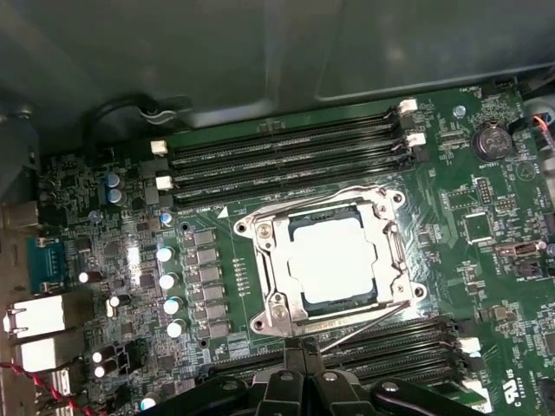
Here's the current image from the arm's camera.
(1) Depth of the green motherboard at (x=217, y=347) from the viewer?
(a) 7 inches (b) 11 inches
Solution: (a)
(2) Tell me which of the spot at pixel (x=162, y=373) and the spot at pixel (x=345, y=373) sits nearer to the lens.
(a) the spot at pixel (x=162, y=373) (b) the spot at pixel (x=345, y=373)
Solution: (b)
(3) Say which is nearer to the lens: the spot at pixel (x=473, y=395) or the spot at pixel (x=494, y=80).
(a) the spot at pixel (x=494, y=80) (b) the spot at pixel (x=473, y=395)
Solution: (b)
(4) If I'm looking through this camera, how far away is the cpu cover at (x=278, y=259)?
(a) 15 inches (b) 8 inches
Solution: (b)
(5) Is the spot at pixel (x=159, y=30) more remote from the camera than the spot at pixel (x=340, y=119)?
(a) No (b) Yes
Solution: (a)
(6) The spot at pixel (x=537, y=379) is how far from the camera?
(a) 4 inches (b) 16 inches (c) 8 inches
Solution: (c)
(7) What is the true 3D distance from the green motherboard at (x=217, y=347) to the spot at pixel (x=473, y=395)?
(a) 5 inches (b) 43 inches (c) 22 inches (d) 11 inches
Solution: (a)
